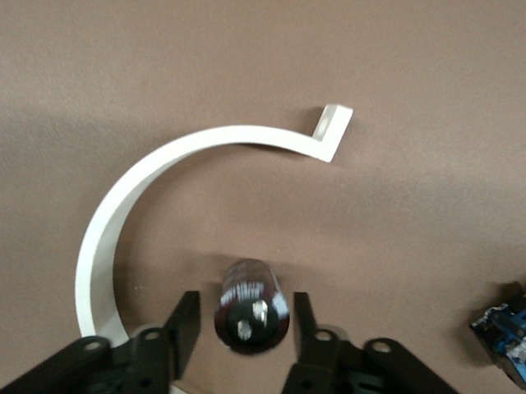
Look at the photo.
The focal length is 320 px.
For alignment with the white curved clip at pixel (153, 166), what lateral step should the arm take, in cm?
My estimate is 3.7 cm to the left.

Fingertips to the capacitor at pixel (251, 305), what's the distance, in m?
The fingertips are 0.046 m from the capacitor at pixel (251, 305).

